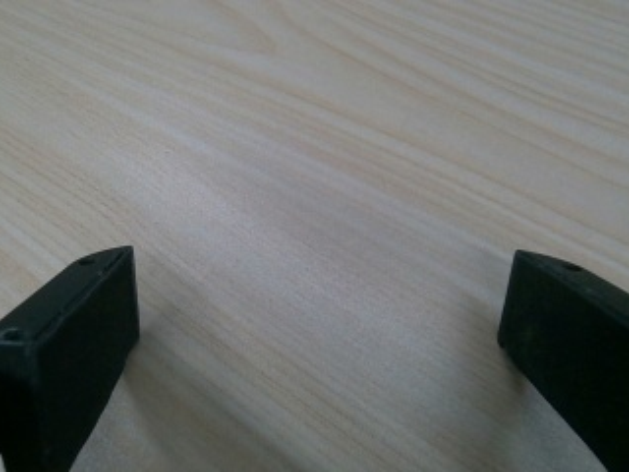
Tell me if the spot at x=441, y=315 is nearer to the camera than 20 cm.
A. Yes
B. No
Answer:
A.
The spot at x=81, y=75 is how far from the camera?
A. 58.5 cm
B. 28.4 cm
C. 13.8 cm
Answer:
C.
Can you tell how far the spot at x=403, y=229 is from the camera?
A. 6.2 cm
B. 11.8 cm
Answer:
B.
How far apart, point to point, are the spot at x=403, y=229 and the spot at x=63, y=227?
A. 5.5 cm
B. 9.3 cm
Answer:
B.
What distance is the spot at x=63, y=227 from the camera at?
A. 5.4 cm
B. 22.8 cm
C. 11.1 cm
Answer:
C.
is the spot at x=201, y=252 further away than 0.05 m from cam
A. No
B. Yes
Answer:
B.
